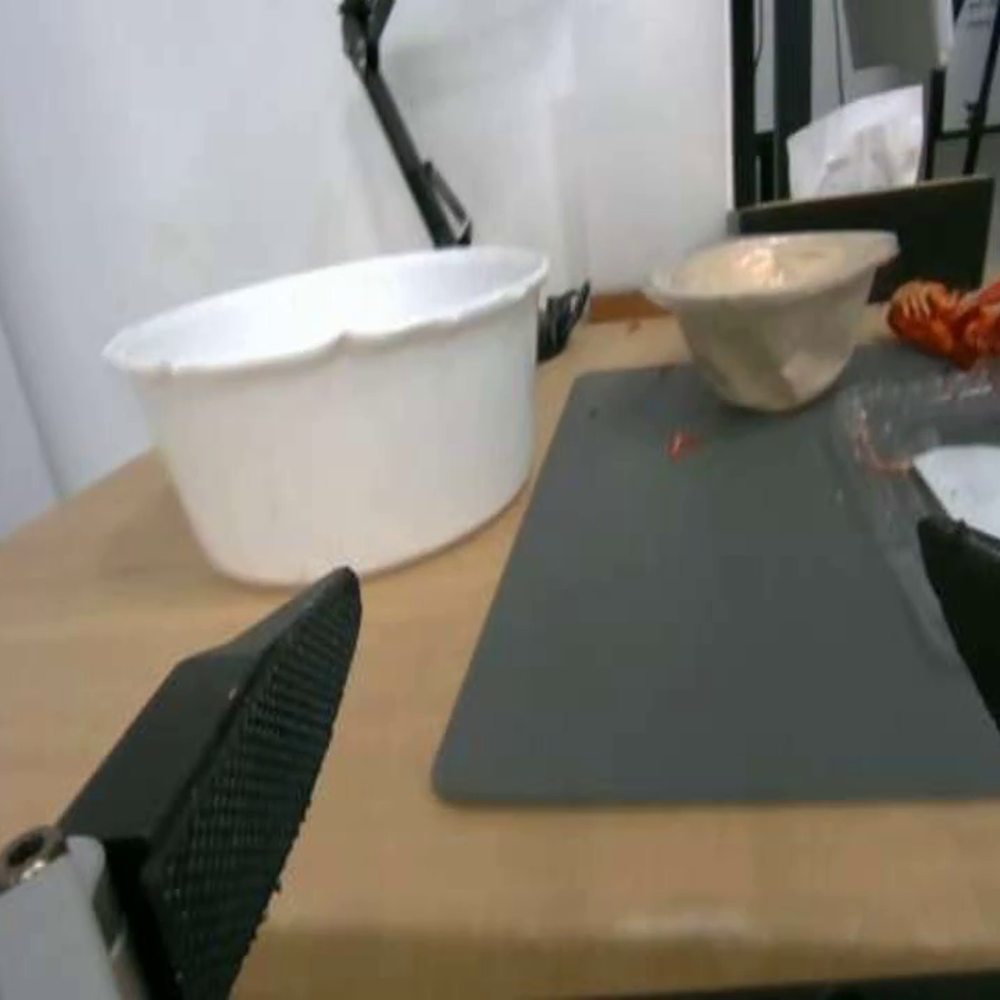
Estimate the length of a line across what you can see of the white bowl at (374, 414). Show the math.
Actual size ≈ 18.0 cm
Endpoints: (164, 462), (534, 378)
Size in pixels = √((534 − 164)² + (462 − 378)²) = 379 px
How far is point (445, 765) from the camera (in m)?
0.217
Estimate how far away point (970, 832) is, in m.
0.173
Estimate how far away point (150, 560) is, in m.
0.381
